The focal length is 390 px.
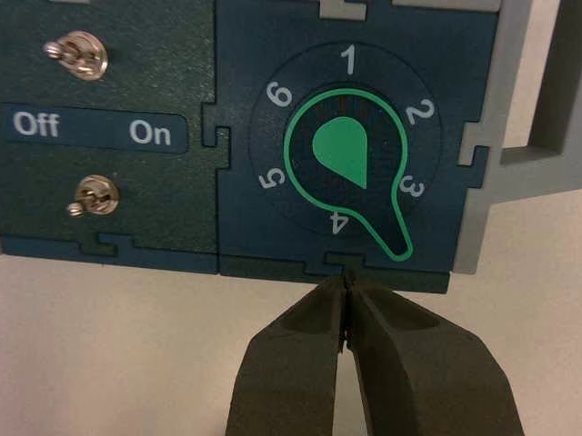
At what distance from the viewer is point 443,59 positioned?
13.3 cm

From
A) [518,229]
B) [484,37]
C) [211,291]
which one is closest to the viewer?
[484,37]

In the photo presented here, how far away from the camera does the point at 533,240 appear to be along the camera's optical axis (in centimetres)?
23.4

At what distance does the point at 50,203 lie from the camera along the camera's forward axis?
170mm

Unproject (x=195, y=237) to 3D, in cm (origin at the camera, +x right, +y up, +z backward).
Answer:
(-4.0, -0.8, -16.7)

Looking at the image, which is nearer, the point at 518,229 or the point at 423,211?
the point at 423,211

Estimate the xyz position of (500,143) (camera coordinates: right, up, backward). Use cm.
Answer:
(7.8, 2.8, -13.8)

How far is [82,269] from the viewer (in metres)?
0.286

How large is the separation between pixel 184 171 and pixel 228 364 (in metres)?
0.188

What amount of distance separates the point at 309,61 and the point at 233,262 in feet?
0.285

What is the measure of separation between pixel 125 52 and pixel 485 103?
0.133m

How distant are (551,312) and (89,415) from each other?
1.198 feet

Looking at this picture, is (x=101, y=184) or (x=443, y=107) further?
(x=101, y=184)

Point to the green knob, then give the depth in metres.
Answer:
[347,154], 0.127 metres

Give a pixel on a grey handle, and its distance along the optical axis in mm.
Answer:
(566, 109), 135 mm

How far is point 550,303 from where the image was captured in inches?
9.66

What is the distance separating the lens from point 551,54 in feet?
0.482

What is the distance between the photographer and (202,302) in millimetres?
281

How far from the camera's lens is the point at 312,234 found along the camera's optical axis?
0.159m
